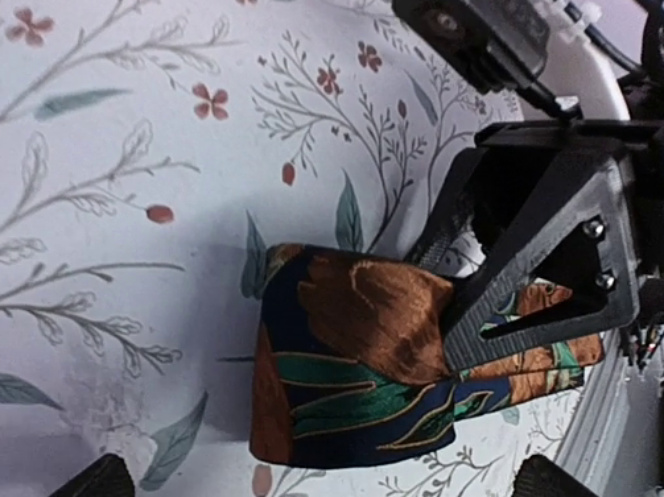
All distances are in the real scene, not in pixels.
Going straight from pixel (574, 100) to pixel (309, 293) covers 124mm.
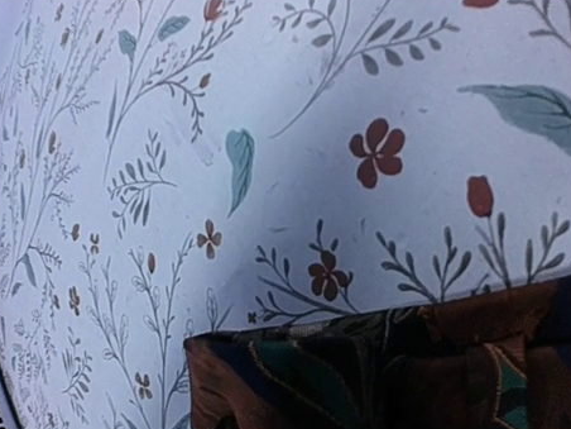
Going straight from pixel (452, 358) to pixel (268, 286) covers 62mm.
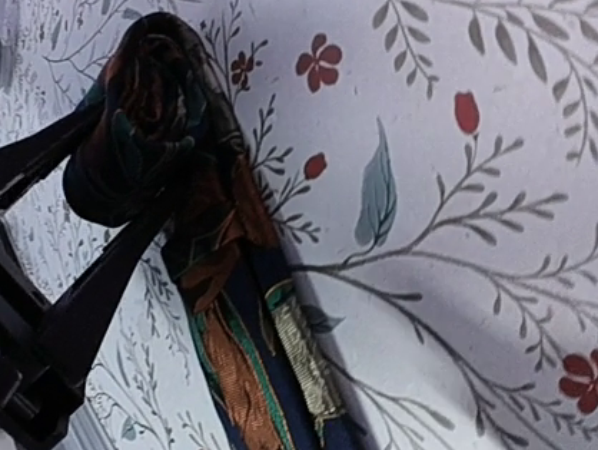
Going straight from pixel (381, 255) to pixel (411, 245) covers 10mm.
